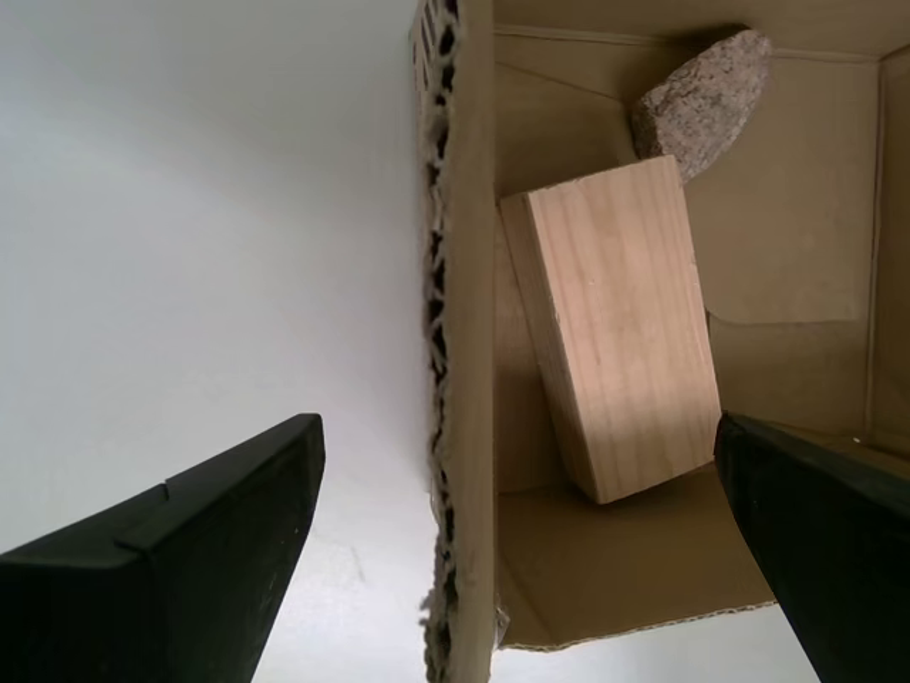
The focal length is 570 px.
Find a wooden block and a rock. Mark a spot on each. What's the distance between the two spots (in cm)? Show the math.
Wooden block: pixel (599, 242), depth ≈ 19.9 cm
Rock: pixel (690, 120), depth ≈ 22.5 cm
Difference across the image ≈ 6.8 cm
Depth difference = 22.5 − 19.9 = 2.6 cm
Straight-line distance = √(difference across the image² + depth difference²) = √(6.8² + 2.6²) = 7.3 cm
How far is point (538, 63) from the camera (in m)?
0.230
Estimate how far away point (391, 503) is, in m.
0.240
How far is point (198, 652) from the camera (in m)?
0.068
